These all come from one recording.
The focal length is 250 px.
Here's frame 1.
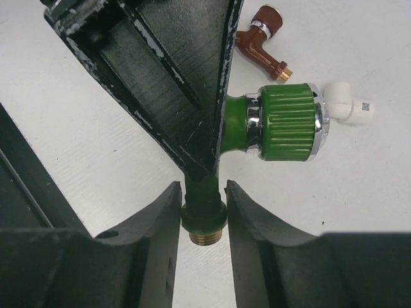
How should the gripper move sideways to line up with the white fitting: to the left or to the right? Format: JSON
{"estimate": "right"}
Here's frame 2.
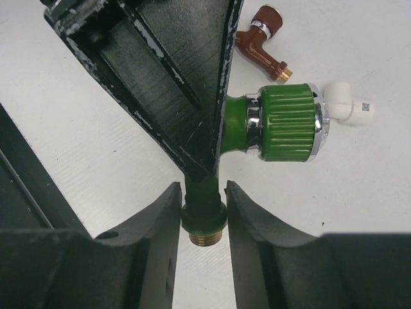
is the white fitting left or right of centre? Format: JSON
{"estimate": "right"}
